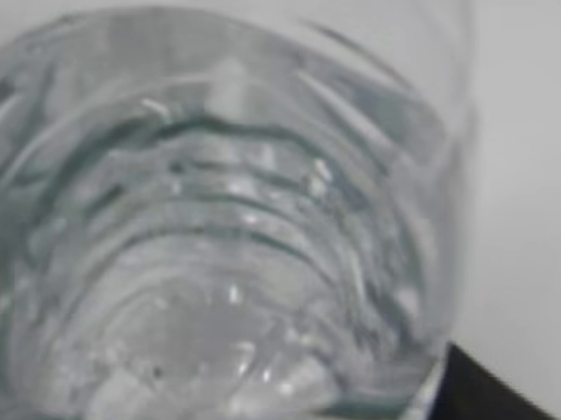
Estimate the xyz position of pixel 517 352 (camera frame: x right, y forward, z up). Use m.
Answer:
(0.067, 0.221, -0.041)

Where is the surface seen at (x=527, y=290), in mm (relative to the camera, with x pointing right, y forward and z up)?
(76, 239, -25)

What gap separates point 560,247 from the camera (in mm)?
254

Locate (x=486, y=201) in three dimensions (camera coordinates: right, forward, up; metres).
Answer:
(0.073, 0.270, 0.003)

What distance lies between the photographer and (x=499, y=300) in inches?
9.25

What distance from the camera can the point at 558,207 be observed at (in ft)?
0.882

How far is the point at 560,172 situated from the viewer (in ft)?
0.932

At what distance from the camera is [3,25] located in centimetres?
29.5

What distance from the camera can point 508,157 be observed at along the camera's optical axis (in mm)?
290

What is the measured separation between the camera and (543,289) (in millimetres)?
240

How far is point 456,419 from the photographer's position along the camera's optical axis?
8.1cm

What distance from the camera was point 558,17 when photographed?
37.7cm
